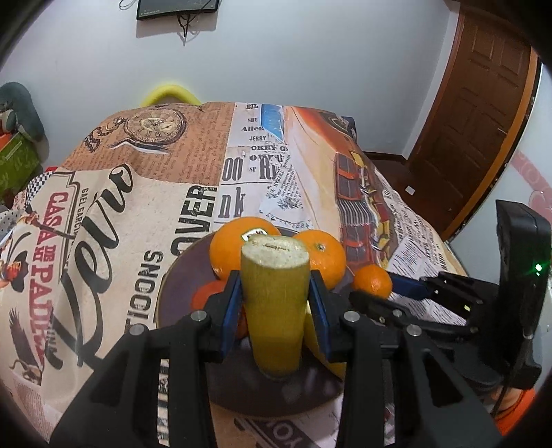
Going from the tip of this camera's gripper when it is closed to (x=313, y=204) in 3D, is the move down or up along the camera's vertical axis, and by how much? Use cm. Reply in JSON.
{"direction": "up", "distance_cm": 5.9}

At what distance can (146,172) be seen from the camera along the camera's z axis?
0.901ft

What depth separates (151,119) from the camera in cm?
33.7

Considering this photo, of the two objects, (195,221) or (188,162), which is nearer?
(195,221)

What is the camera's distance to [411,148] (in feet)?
5.73

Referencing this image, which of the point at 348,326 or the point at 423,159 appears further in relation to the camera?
the point at 423,159

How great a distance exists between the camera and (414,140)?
1682 millimetres

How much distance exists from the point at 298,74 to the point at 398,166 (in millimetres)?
1416

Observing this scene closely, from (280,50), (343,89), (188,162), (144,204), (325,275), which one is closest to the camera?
(325,275)

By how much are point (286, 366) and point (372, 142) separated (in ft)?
6.29

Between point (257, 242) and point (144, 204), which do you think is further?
point (144, 204)

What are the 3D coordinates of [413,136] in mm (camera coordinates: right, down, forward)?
(1372, -851, 1676)

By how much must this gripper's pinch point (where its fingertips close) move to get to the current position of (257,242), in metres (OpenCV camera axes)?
(-0.010, -0.024, -0.017)

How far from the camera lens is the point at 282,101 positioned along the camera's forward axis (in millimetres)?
1151

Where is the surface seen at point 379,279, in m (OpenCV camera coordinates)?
(0.085, 0.048, 0.156)

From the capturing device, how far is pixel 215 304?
0.09 m

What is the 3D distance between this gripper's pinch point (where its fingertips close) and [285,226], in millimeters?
135

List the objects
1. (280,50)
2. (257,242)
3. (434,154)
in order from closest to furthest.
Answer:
1. (257,242)
2. (280,50)
3. (434,154)

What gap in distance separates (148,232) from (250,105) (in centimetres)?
38.3

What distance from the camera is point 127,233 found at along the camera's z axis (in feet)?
0.68

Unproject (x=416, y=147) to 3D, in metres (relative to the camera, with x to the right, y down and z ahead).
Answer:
(1.395, -0.740, 1.681)

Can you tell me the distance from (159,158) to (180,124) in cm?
11.2

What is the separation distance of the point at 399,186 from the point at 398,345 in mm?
1858

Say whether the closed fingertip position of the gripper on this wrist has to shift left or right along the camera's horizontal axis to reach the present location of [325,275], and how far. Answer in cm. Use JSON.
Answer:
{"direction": "right", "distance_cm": 4.3}

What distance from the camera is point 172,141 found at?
13.04 inches

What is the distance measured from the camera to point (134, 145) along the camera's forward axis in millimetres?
280

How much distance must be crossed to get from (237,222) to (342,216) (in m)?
0.16
